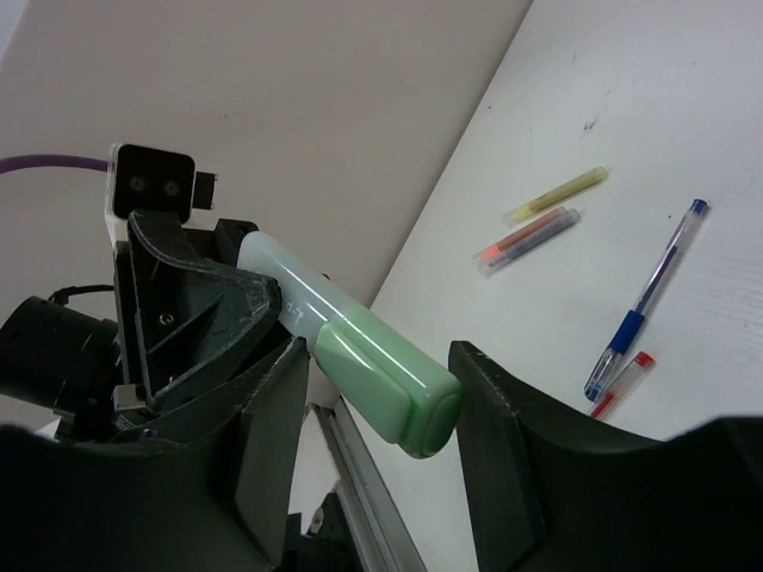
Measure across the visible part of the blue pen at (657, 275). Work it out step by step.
True span: about 15.1 cm
Edges: (589, 399), (699, 200)
Span in the image = sqrt((699 - 589)^2 + (399 - 200)^2) = 227 px
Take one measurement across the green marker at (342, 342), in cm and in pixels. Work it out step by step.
True span: about 2.1 cm
Edges: (323, 369), (368, 310)
Span in the image = sqrt((368 - 323)^2 + (369 - 310)^2) = 74 px
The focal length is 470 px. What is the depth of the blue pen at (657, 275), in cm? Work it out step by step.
Depth = focal length * true span / span in the image = 470 * 15.1 / 227 = 31.3 cm
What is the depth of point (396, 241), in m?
0.730
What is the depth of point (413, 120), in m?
0.695
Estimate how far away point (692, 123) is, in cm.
34.7
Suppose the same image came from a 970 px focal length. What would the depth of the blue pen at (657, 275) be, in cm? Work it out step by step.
Depth = focal length * true span / span in the image = 970 * 15.1 / 227 = 64.5 cm
